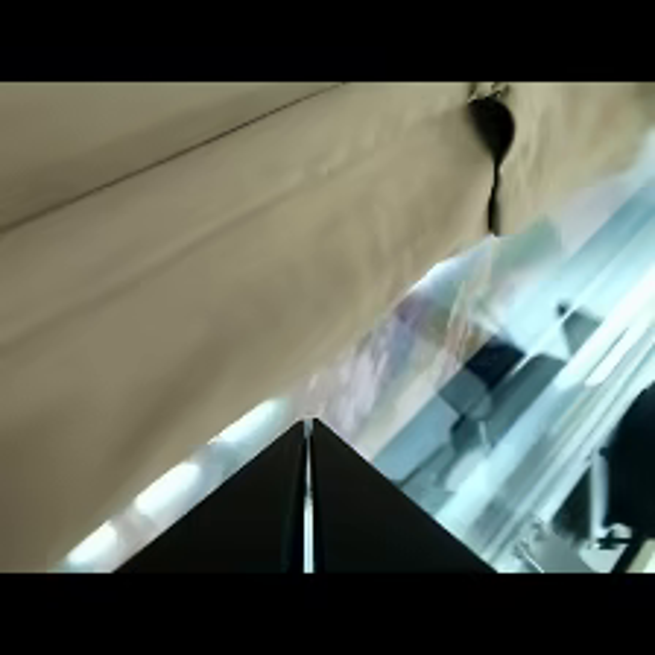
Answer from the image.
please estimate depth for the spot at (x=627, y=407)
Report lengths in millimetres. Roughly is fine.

631 millimetres

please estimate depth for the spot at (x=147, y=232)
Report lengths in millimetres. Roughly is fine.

243 millimetres

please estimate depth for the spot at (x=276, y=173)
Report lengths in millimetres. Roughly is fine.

277 millimetres

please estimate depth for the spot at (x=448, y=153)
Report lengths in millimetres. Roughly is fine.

354 millimetres

